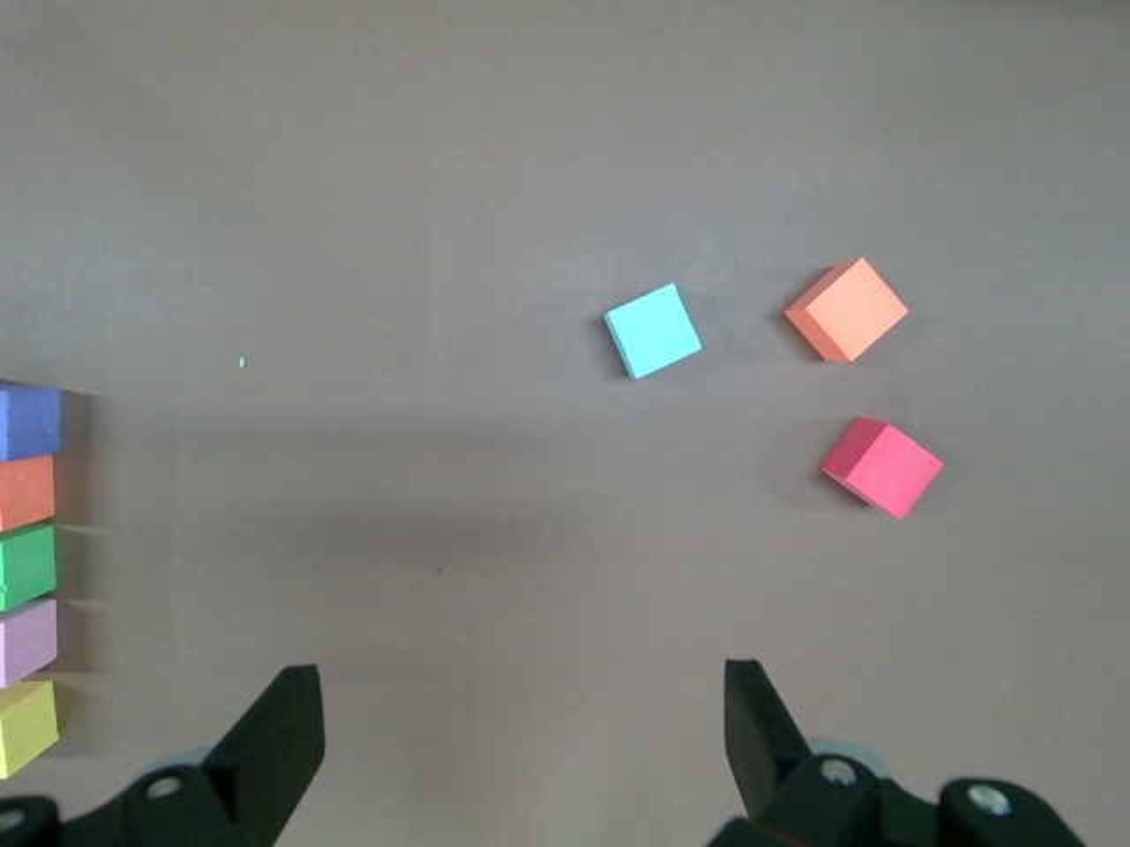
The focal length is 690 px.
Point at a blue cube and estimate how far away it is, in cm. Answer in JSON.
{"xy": [654, 330], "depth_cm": 55.9}
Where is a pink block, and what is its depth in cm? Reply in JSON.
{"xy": [876, 463], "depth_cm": 57.2}
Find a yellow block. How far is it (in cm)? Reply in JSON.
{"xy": [29, 724], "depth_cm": 61.8}
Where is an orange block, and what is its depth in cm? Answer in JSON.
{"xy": [850, 309], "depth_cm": 55.7}
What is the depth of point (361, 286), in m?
0.611
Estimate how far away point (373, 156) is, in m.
0.598
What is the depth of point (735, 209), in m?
0.604
